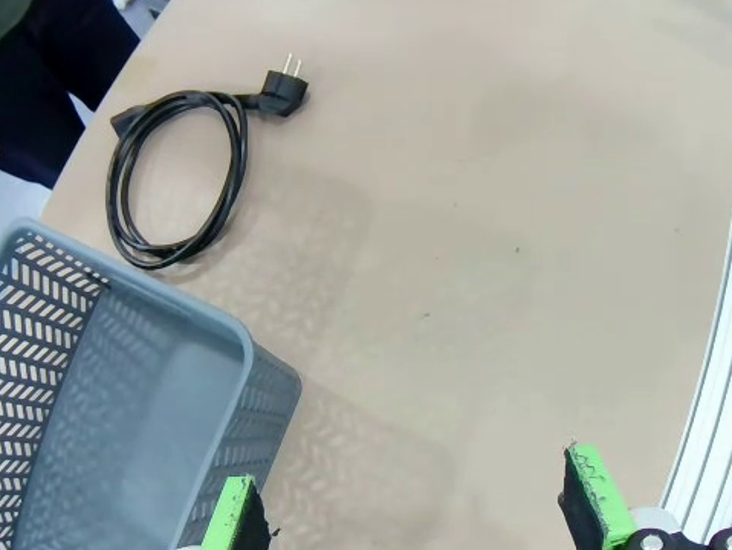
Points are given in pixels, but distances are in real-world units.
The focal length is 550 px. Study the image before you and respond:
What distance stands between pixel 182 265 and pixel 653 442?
0.390 metres

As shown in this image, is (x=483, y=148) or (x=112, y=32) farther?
(x=112, y=32)

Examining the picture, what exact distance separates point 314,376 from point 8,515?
1.035ft

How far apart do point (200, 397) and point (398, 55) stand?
0.332m

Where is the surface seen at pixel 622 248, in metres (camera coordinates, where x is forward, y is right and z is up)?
(0.387, 0.193, 0.022)

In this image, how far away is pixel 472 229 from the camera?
0.409 metres

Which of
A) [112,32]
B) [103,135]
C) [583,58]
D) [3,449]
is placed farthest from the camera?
[112,32]

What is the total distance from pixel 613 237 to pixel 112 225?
0.412 metres

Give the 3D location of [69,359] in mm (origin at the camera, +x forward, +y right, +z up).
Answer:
(430, -259, -70)

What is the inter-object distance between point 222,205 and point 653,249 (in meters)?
0.337

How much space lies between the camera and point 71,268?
0.382 meters

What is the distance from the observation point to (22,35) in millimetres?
658

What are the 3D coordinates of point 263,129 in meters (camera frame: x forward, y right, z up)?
(0.466, -0.090, 0.127)

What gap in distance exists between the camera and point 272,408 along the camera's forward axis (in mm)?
343

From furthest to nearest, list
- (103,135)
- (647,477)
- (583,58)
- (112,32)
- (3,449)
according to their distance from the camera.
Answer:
(112,32), (103,135), (583,58), (3,449), (647,477)

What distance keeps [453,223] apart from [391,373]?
12.1cm

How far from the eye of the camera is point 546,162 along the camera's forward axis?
41.6cm

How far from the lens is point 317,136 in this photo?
17.89 inches

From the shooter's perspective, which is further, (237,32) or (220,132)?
(237,32)

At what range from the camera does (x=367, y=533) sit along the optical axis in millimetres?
360

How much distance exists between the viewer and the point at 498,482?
1.167 ft

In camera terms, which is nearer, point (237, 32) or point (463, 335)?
point (463, 335)

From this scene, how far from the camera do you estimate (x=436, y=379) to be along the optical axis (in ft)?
1.256
